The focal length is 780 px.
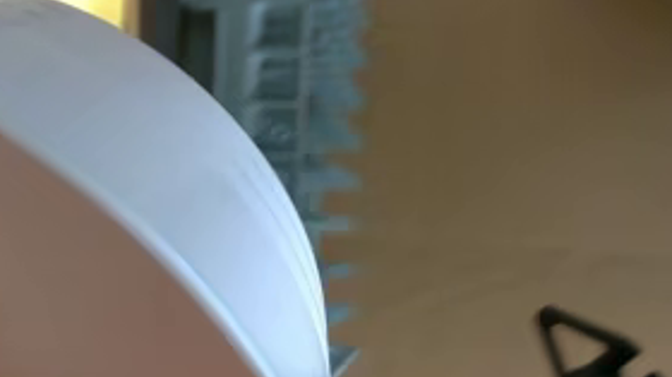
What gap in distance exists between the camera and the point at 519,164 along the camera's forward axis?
1.11 m

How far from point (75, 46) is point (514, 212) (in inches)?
41.50

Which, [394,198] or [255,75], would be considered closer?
[255,75]

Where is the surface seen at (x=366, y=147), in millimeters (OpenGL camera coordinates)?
(43, 60, -1137)

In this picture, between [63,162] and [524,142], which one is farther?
[524,142]

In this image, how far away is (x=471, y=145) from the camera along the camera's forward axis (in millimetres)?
1119

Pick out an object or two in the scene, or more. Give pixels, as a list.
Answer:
- bowl wall (97, 207)

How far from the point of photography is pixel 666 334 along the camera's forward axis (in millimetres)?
1079

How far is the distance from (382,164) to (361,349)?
266mm

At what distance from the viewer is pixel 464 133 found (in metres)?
1.12

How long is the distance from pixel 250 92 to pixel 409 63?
0.58 metres

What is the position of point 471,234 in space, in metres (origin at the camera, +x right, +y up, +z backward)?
(0.191, -0.064, -1.111)

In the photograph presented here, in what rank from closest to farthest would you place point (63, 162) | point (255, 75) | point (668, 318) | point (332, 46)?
point (63, 162) < point (255, 75) < point (332, 46) < point (668, 318)

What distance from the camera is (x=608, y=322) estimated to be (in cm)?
108.9

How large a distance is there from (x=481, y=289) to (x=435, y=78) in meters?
0.31

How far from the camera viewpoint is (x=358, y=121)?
1141 mm

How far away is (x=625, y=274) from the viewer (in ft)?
3.57

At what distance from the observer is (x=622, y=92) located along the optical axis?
110.3 centimetres
